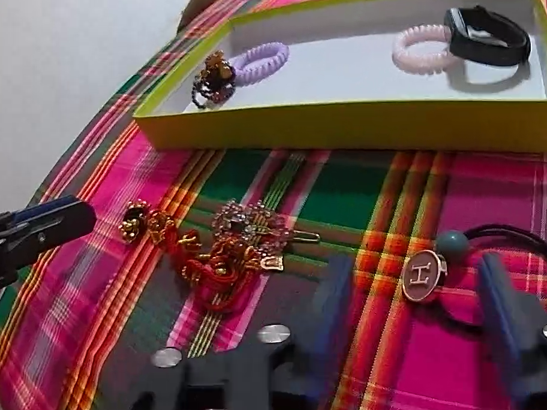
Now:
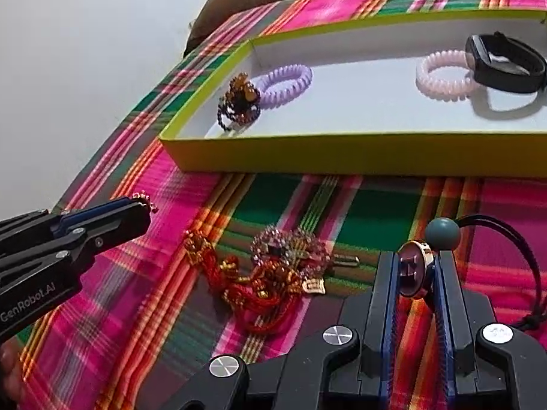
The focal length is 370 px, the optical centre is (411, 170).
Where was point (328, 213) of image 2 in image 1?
[294, 187]
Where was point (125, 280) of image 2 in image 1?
[95, 259]
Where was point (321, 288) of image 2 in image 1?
[279, 265]
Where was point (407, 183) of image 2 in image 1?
[377, 157]
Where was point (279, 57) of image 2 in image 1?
[257, 35]
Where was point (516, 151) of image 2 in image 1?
[489, 122]
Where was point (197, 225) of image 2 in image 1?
[165, 202]
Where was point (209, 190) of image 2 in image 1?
[180, 168]
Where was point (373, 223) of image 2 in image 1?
[338, 197]
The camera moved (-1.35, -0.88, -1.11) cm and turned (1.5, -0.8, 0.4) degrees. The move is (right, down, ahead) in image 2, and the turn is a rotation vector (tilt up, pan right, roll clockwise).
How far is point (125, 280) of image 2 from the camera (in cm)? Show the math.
In image 1: (95, 259)
Lens distortion: too large to triangulate
Estimated depth ≈ 18.1 cm
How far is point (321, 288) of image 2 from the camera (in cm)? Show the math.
In image 1: (279, 265)
Lens distortion: too large to triangulate
Estimated depth ≈ 16.2 cm
